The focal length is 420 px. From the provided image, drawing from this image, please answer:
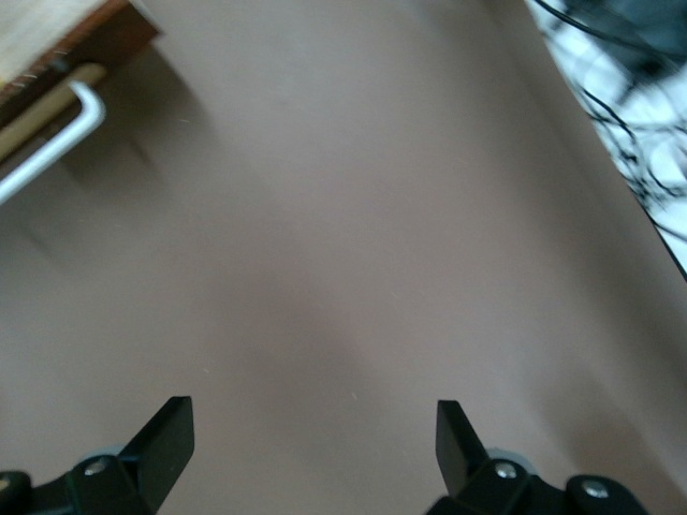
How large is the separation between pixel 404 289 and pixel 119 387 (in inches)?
15.33

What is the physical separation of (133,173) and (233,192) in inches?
4.78

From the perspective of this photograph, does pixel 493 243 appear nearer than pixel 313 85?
No

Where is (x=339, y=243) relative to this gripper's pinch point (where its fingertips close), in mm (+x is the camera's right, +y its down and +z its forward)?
(3, -80, 360)

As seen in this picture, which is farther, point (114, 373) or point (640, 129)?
point (114, 373)

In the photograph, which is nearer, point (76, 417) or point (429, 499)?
point (76, 417)

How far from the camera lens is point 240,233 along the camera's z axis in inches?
20.30

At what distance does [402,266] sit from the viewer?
0.532 m

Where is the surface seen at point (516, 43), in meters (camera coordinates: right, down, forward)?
(0.209, -0.264, 0.504)

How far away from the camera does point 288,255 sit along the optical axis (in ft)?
1.714

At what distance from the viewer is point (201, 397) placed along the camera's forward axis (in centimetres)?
54.1

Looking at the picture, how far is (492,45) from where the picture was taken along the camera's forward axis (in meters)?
0.503

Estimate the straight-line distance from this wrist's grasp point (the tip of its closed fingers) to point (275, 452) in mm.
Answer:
448

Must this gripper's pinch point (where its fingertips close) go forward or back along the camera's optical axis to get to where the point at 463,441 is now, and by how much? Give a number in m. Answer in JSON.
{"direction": "back", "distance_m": 0.046}

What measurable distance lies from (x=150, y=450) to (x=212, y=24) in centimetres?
50.2

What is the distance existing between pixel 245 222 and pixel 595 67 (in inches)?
18.05

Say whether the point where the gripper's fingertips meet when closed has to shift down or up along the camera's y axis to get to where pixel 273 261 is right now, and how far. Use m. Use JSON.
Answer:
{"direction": "up", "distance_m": 0.057}

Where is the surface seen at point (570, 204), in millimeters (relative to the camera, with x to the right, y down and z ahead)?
(290, -71, 534)

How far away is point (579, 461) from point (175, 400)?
0.631m

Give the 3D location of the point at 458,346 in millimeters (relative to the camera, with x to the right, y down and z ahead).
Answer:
(149, 115, 549)

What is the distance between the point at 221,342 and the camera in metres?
0.532

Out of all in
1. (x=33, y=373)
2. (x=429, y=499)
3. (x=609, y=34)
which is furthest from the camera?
(x=429, y=499)

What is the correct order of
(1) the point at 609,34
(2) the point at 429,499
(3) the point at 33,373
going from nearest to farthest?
(1) the point at 609,34
(3) the point at 33,373
(2) the point at 429,499

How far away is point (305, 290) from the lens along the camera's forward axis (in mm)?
529

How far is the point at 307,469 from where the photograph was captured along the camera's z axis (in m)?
0.561

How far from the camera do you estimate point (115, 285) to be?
516mm

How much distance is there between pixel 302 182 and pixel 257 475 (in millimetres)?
396
